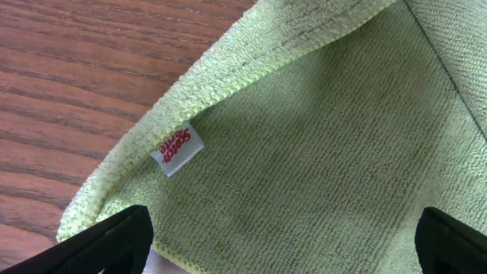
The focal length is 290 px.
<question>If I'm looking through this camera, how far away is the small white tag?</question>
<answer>125 mm</answer>
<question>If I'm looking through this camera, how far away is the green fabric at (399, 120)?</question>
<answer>138 mm</answer>
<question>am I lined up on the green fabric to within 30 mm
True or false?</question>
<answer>false</answer>
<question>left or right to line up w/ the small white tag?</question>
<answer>left</answer>
